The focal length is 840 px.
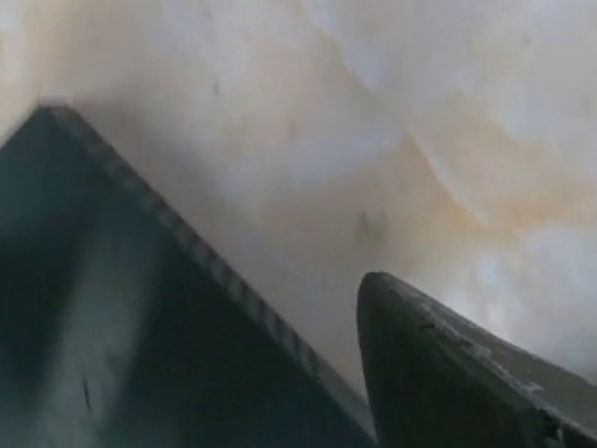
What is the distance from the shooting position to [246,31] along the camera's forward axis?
17.8 centimetres

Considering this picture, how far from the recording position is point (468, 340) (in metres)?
0.116

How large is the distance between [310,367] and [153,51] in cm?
7.4

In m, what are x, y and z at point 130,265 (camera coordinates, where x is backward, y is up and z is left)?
(-0.158, -0.008, 0.032)

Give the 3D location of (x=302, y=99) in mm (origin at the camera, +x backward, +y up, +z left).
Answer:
(-180, 27, 0)

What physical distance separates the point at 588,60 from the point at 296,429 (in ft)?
0.314

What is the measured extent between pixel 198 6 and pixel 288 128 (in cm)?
3.3

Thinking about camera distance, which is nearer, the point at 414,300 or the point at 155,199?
the point at 414,300

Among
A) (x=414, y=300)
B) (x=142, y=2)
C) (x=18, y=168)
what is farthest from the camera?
(x=142, y=2)

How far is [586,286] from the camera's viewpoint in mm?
188

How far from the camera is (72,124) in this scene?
0.519 feet

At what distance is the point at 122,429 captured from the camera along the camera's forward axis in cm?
16.1

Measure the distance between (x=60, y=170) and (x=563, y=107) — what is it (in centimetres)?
10.4

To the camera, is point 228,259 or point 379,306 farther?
point 228,259

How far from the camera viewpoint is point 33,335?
15.8cm

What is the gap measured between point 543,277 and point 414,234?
28 mm

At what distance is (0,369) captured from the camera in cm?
15.9

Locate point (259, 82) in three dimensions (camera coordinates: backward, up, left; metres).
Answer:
(-0.179, 0.030, 0.009)

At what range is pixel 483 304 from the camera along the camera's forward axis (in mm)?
188

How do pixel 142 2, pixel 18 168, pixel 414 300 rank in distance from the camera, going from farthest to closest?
pixel 142 2 → pixel 18 168 → pixel 414 300

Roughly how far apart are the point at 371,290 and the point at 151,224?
4.2cm

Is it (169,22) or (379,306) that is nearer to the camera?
(379,306)

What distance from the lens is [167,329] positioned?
15.9 cm
